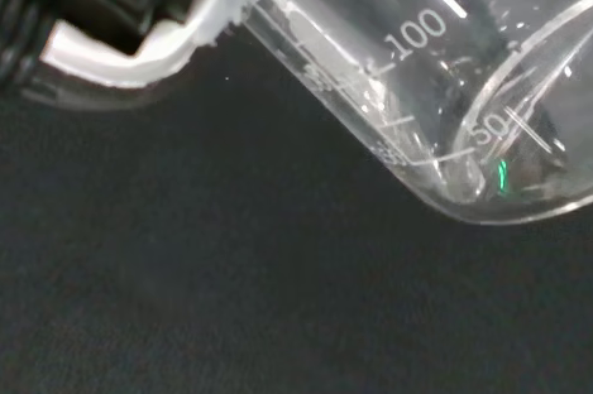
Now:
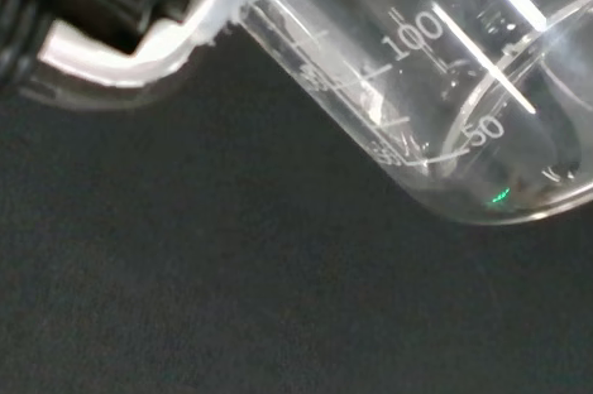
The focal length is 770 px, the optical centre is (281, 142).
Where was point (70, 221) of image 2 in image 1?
[76, 276]
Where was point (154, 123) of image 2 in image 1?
[168, 177]
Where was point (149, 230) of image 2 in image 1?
[157, 290]
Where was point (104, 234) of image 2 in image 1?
[110, 291]
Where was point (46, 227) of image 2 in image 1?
[51, 281]
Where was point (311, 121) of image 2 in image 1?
[335, 181]
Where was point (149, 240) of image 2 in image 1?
[157, 301]
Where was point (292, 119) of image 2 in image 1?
[315, 178]
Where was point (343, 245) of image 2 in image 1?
[368, 319]
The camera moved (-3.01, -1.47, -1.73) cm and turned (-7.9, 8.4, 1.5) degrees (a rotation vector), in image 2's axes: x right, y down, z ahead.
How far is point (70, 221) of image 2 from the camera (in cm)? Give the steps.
In image 1: (76, 276)
Lens distortion: small
With the camera's turn undone = (76, 276) rotated by (7.9, -8.4, -1.5) degrees = (-44, 179)
Disparity in x = -44 - 70 = -114 px
Pixels from centre = -44 - 281 = -325 px
Depth = (focal length · move right - pixels from centre · move ahead) / disparity = (770 · (-3.01) - (-325) · (-1.73)) / (-114) = (-2317.7 - 562.25) / (-114) = -2879.95 / (-114) = 25.3 cm
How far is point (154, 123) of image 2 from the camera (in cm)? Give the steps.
In image 1: (168, 177)
Lens distortion: small
With the camera's turn undone = (168, 177) rotated by (7.9, -8.4, -1.5) degrees = (48, 74)
Disparity in x = 48 - 154 = -106 px
Pixels from centre = 48 - 281 = -233 px
Depth = (focal length · move right - pixels from centre · move ahead) / disparity = (770 · (-3.01) - (-233) · (-1.73)) / (-106) = (-2317.7 - 403.09) / (-106) = -2720.79 / (-106) = 25.7 cm
